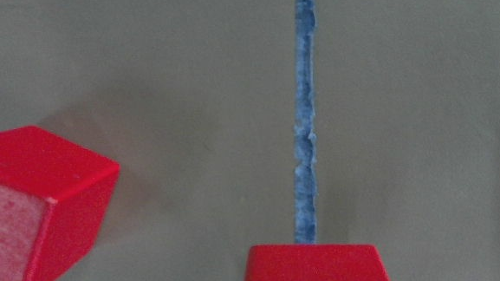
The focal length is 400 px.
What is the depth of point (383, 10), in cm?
17.2
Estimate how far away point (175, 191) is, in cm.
19.3
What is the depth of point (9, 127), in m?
0.199
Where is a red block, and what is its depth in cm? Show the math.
Location: (289, 277)
Edge pixels: (245, 277), (387, 277)
Apparent size = 387 − 245 = 142 px
Physical size ≈ 4.7 cm
Depth = focal length × physical size / apparent size = 400 × 4.7 / 142 = 13.2 cm
